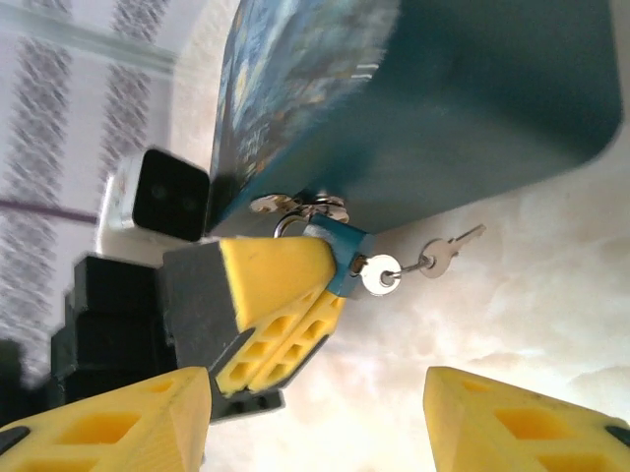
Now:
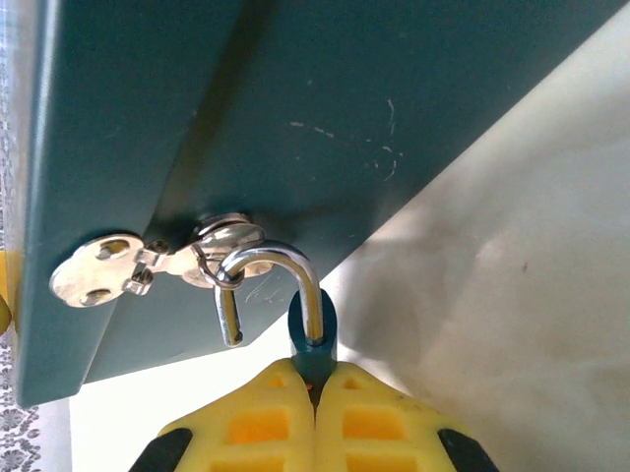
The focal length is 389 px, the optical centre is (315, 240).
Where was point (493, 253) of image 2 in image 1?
[547, 190]
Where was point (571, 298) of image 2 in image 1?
[589, 207]
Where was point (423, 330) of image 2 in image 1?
[502, 241]
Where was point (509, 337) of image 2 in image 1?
[554, 235]
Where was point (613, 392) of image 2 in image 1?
[609, 252]
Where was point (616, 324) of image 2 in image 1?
[611, 217]
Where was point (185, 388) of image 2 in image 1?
hidden
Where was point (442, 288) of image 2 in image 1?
[515, 214]
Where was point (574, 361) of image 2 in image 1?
[590, 240]
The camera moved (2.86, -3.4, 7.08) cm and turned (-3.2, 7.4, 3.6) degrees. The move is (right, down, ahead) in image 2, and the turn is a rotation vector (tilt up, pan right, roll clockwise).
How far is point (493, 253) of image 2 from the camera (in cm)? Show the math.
Same point in image 1: (547, 190)
Lens distortion: small
With the camera's turn undone = (547, 190) rotated by (3.2, -7.4, -3.6) degrees = (481, 159)
Parallax in y = 159 - 253 = -94 px
Pixels from centre = 159 - 240 = -81 px
Depth = (focal length · move down - pixels from centre · move ahead) / parallax = (389 · (-3.4) - (-81) · 7.08) / (-94) = (-1322.6 - (-573.48)) / (-94) = -749.12 / (-94) = 8.0 cm
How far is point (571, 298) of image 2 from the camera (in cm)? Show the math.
Same point in image 1: (589, 207)
Lens distortion: small
With the camera's turn undone = (589, 207) rotated by (3.2, -7.4, -3.6) degrees = (518, 174)
Parallax in y = 174 - 298 = -124 px
Pixels from centre = 174 - 240 = -66 px
Depth = (focal length · move down - pixels from centre · move ahead) / parallax = (389 · (-3.4) - (-66) · 7.08) / (-124) = (-1322.6 - (-467.28)) / (-124) = -855.32 / (-124) = 6.9 cm
